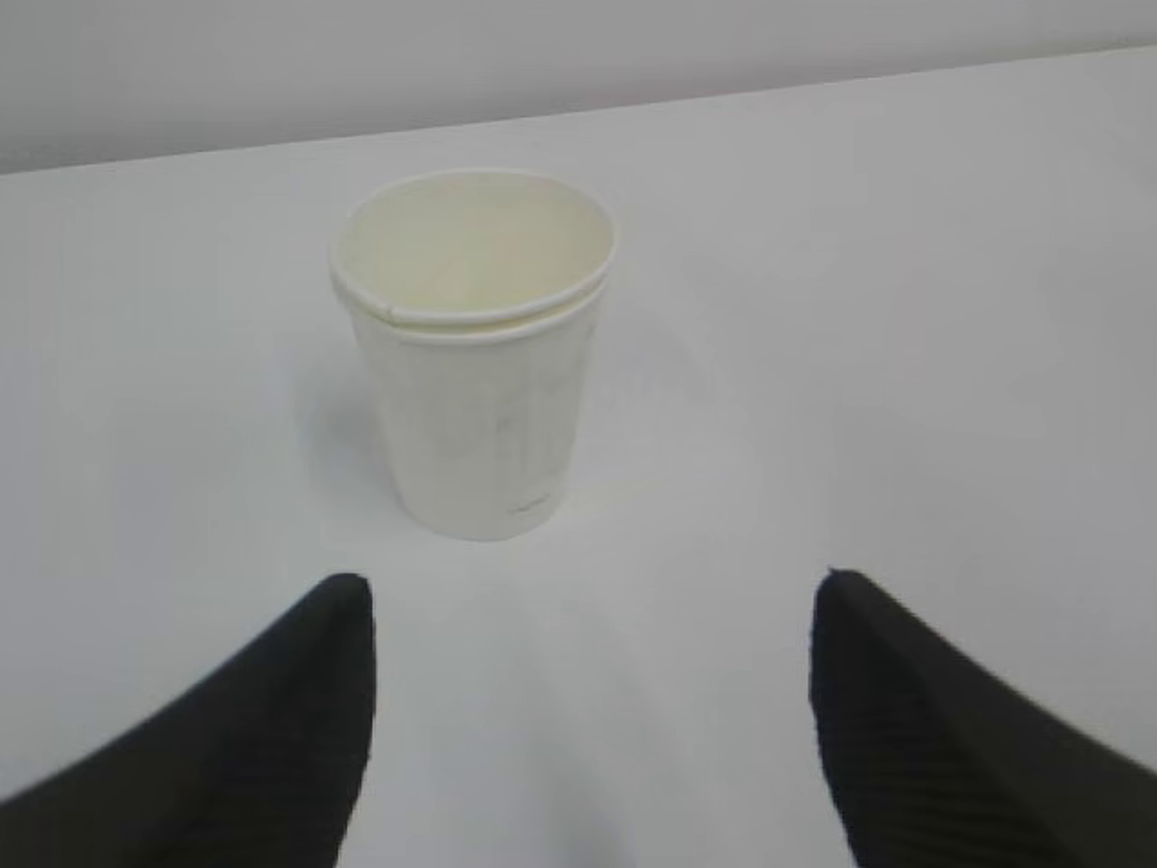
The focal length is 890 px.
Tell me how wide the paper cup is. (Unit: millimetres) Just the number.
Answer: 58
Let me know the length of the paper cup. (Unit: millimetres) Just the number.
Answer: 100
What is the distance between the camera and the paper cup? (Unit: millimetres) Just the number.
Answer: 249
